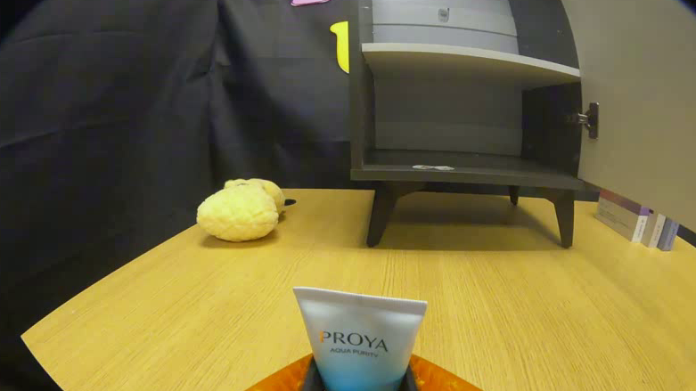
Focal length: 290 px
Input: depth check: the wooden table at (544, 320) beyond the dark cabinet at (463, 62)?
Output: No.
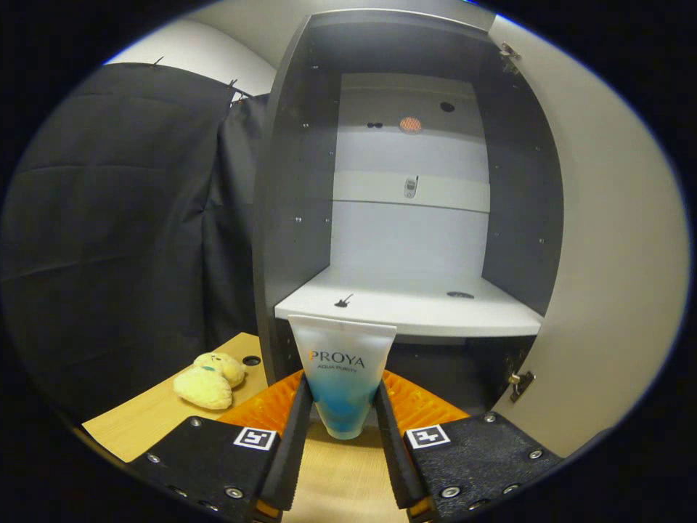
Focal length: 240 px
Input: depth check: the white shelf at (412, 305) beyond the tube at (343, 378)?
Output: Yes.
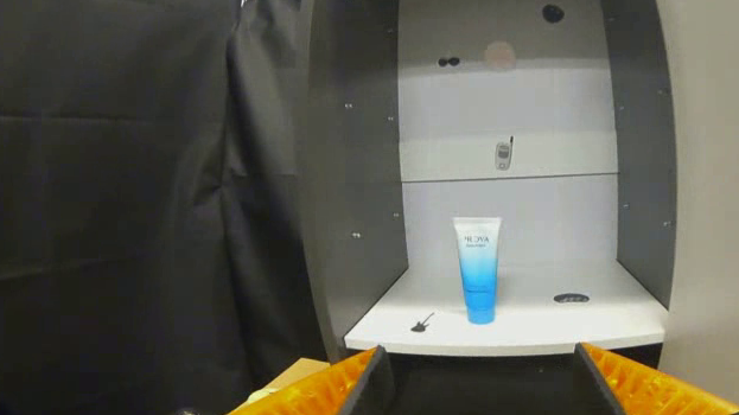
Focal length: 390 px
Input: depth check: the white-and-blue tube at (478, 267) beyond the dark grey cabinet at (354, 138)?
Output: No.
